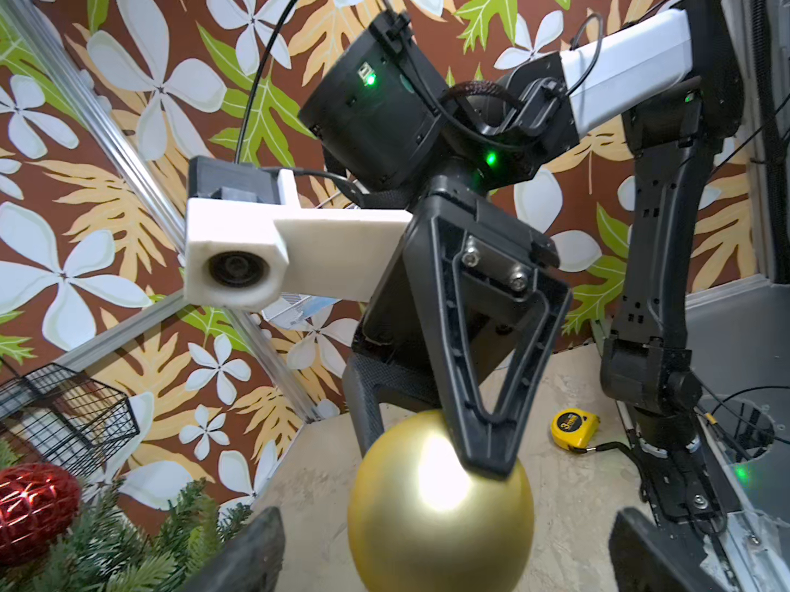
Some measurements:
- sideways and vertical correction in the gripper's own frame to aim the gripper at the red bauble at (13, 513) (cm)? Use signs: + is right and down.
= [-25.0, 9.8]
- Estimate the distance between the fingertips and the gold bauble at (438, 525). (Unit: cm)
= 0.6
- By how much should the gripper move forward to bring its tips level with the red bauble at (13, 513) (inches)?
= 3.1
